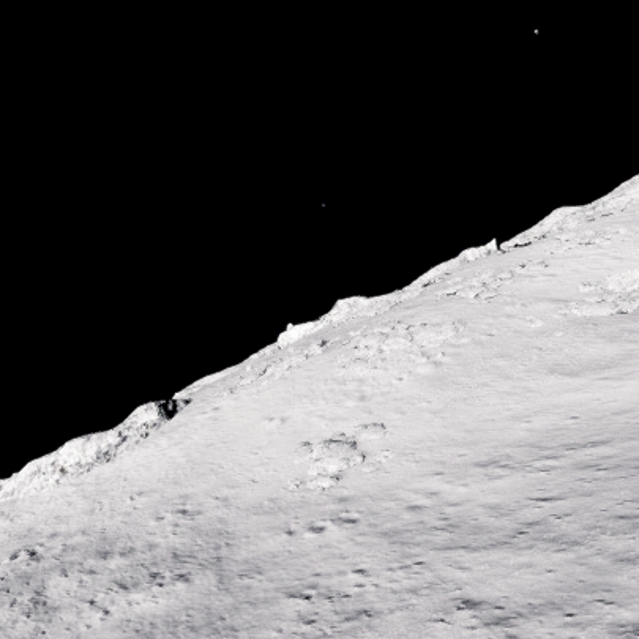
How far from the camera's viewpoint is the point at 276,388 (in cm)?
3507

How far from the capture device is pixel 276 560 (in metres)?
16.2

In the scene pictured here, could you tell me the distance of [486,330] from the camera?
103 feet

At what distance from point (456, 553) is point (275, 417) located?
1788 centimetres

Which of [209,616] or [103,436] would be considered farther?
[103,436]

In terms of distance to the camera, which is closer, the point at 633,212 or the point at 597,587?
the point at 597,587

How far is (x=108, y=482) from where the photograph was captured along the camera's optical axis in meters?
30.8

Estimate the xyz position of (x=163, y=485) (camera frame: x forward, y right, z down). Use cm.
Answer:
(2665, -845, 882)

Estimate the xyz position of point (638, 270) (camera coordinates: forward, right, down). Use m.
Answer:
(32.25, 18.39, -2.97)

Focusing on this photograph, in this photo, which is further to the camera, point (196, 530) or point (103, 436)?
point (103, 436)

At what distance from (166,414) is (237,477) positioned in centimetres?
1700

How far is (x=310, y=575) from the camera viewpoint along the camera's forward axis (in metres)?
14.7

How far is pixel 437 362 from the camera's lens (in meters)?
29.4

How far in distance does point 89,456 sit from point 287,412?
1566 cm

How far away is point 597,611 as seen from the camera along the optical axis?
994cm

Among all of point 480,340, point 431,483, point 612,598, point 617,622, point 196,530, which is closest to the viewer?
point 617,622

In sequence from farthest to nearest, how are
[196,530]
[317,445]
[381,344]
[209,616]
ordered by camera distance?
[381,344] > [317,445] > [196,530] > [209,616]

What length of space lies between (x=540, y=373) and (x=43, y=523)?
27.0m

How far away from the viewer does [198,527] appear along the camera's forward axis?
20.5 m

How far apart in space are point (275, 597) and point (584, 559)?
7.54 metres

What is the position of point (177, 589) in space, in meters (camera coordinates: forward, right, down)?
(16.17, -4.61, 8.56)

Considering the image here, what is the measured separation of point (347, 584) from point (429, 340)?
1994 centimetres

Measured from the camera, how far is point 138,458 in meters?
33.4
